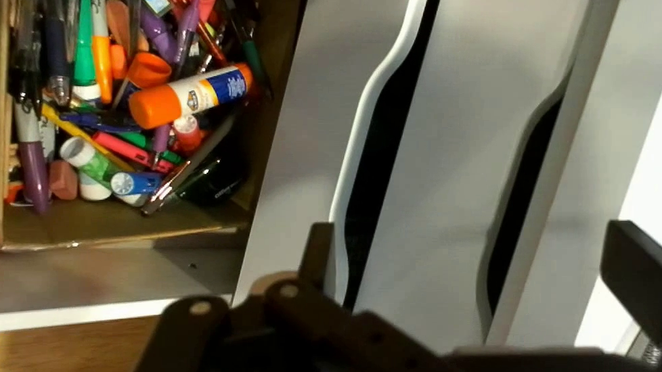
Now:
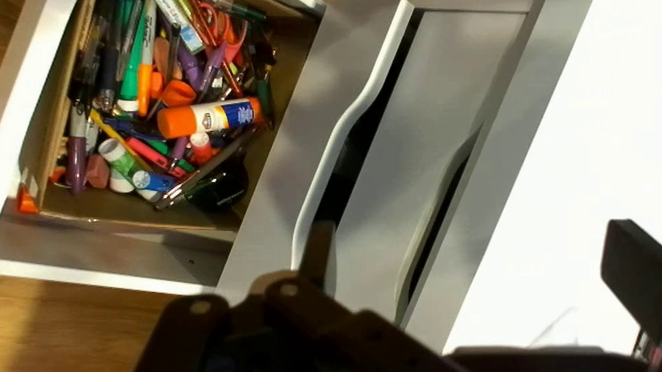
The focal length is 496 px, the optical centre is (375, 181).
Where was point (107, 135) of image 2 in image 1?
[67, 134]
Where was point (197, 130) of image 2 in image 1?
[182, 114]
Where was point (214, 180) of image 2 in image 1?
[206, 170]
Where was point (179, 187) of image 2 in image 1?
[168, 184]
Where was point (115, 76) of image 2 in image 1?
[65, 57]
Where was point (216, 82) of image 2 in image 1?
[193, 50]
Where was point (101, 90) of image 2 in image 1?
[50, 78]
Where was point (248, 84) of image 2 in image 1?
[228, 47]
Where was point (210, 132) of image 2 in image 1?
[197, 114]
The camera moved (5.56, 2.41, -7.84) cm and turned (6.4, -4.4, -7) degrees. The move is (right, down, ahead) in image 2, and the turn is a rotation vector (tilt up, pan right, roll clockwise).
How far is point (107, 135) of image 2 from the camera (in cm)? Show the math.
In image 1: (67, 134)
Lens distortion: small
With the camera's turn undone = (67, 134) rotated by (-6.4, 4.4, 7) degrees = (124, 157)
Shift in y = 157 - 135 = 22 px
Pixels from centre = 157 - 181 = -24 px
Depth = (focal length · move down - pixels from centre · move ahead) / shift = (496 · 2.41 - (-24) · (-7.84)) / 22 = (1195.36 - 188.16) / 22 = 1007.2 / 22 = 45.8 cm
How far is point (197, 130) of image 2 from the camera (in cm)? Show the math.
In image 1: (182, 114)
Lens distortion: small
With the camera's turn undone = (182, 114) rotated by (-6.4, 4.4, 7) degrees = (232, 151)
Shift in x = 232 - 197 = 35 px
Pixels from centre = 232 - 375 = -143 px
Depth = (focal length · move right - pixels from centre · move ahead) / shift = (496 · 5.56 - (-143) · (-7.84)) / 35 = (2757.76 - 1121.12) / 35 = 1636.64 / 35 = 46.8 cm
